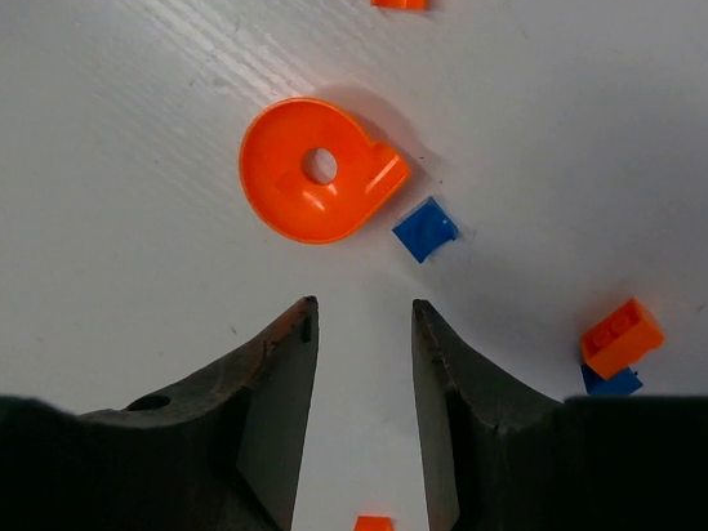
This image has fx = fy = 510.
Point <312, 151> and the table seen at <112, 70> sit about 8.1cm from each other.
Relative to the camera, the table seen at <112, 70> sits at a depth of 18.4cm.
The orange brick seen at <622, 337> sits 15.8cm from the camera.
